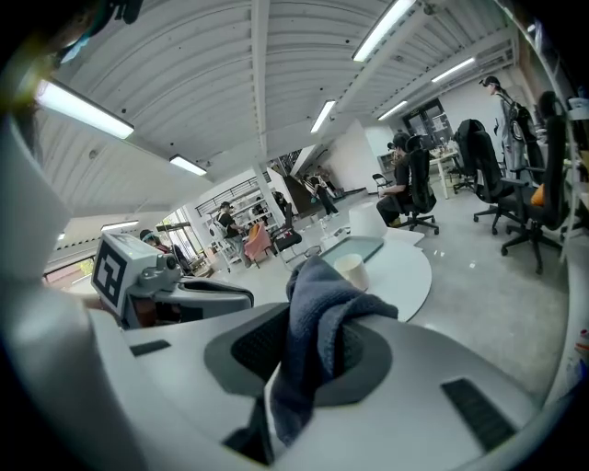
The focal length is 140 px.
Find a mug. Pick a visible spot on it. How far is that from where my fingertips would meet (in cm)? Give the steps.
Where the fingertips would meet: pixel (290, 299), depth ≈ 10.7 cm
Mug: pixel (350, 271), depth ≈ 34.4 cm
Forward = object depth - fingertip depth = 34.4 - 10.7 = 23.7 cm
Right of the fingertips ≈ 14.0 cm
Down from the fingertips ≈ 4.6 cm
Straight-line distance = √(forward² + right² + down²) = √(23.7² + 14.0² + 4.6²) = 27.9 cm
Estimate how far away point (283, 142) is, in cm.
360.2
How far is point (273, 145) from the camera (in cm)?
355.9
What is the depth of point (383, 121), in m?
3.62
